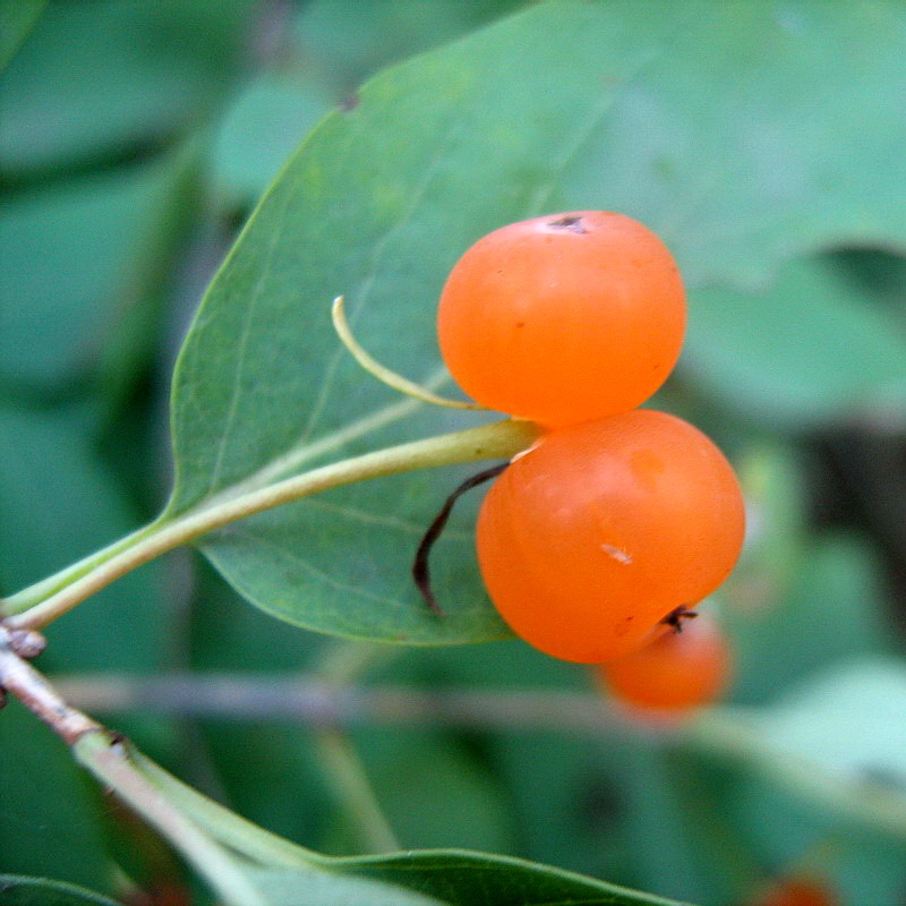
(1) Please verify whether the lens is less than 2cm from point (555, 365).
Solution: No
(2) Please verify whether the lens is less than 2cm from the pair of berries.
Solution: No
(3) Please verify whether the lens is less than 9.8cm from the thin curling stem seen at (436, 533).
Solution: Yes
(4) Please verify whether the lens is less than 7cm from the ripe orange berry seen at (608, 533).
Solution: Yes
(5) Please verify whether the lens is less than 7cm from point (746, 16).
Solution: Yes
(6) Please verify whether the lens is less than 3cm from point (608, 52).
Solution: No
(7) How far back from the lens is point (763, 48)?
Solution: 5.4cm
